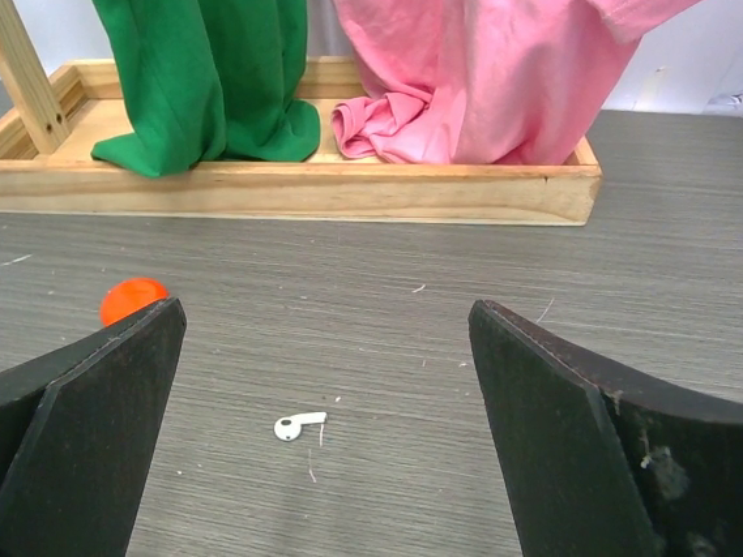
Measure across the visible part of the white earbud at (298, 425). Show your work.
Actual span ≈ 3.2 cm
Edge pixels: (274, 431), (325, 420)
Span in the image = √((325 - 274)² + (431 - 420)²) = 52 px
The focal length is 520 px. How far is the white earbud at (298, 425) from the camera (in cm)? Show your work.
Distance = focal length × actual span / span in the image = 520 × 3.2 / 52 = 32.0 cm
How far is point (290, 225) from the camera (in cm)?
45.5
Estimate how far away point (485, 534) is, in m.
0.265
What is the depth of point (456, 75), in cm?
48.7
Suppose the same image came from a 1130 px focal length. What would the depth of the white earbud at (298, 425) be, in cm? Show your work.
Distance = focal length × actual span / span in the image = 1130 × 3.2 / 52 = 69.5 cm
